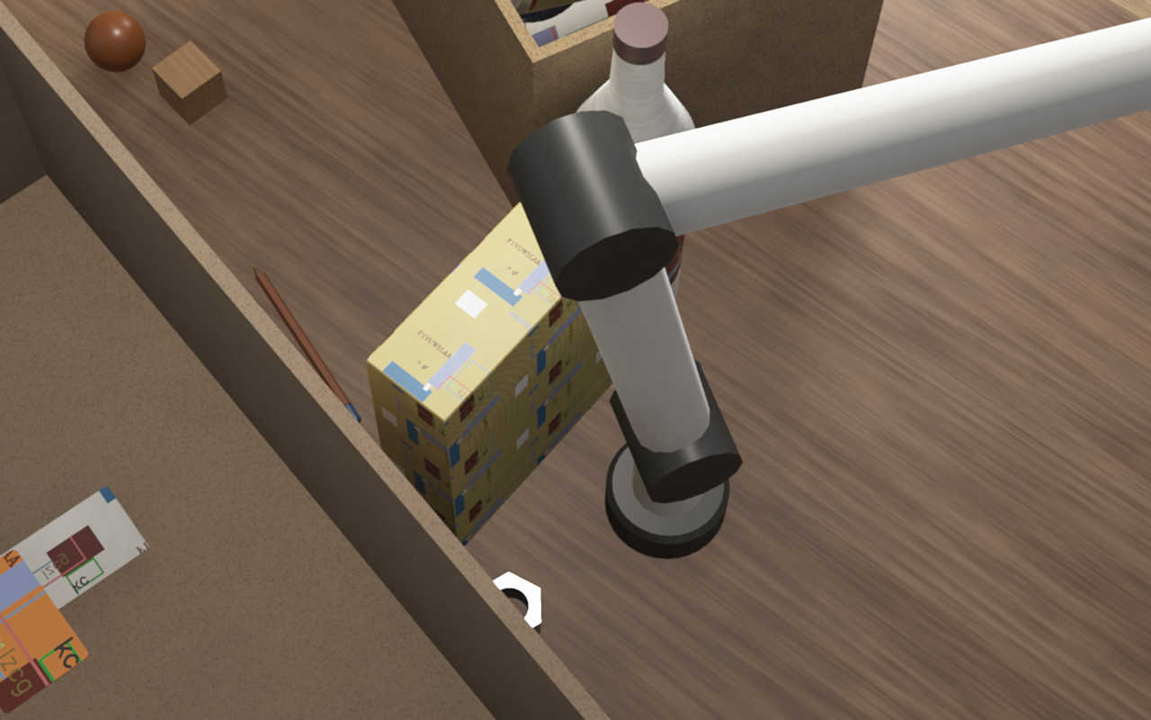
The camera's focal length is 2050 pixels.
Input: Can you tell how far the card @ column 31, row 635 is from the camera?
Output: Maybe 1.12 meters.
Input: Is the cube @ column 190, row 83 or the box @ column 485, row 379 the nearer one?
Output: The nearer one is the box.
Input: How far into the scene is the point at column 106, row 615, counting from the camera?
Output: The point at column 106, row 615 sits about 1.28 meters away.
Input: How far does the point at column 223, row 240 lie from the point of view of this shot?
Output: It's 1.40 meters away.
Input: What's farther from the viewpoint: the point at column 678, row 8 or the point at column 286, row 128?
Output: the point at column 286, row 128
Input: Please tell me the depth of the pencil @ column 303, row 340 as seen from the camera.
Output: It's about 1.36 meters away.
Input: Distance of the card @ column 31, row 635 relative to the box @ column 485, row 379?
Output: My estimate is 0.29 meters.
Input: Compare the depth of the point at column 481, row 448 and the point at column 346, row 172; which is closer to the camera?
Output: That's the point at column 481, row 448.
